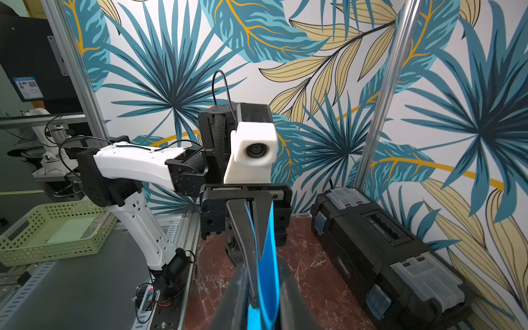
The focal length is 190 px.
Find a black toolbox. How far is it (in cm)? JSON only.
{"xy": [411, 292], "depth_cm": 40.6}
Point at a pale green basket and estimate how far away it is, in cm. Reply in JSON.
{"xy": [54, 213], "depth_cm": 77.2}
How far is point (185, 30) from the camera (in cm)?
53.8
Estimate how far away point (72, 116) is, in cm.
70.3
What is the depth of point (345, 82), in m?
0.661
